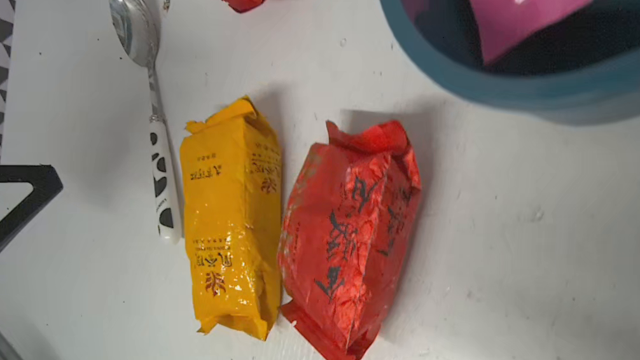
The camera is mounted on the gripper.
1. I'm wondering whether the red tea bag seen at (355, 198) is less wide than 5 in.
yes
